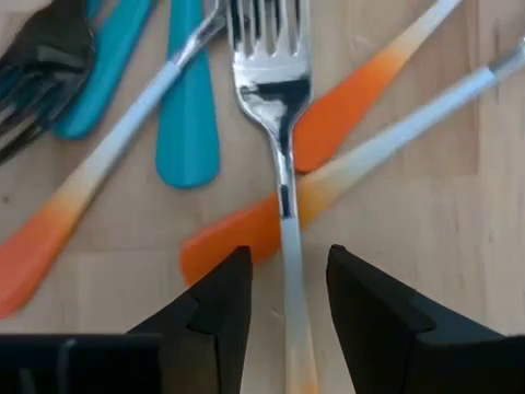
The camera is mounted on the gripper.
Q1. Were this image turned on its side counterclockwise, would the silver fork at (269,34) be shown above or below the dark fork at (36,78)?
a. below
b. above
A1. b.

Q2. If this photo were printed as a transparency, would the dark fork at (36,78) appear on the left or right when viewed face-down?
a. left
b. right
A2. b.

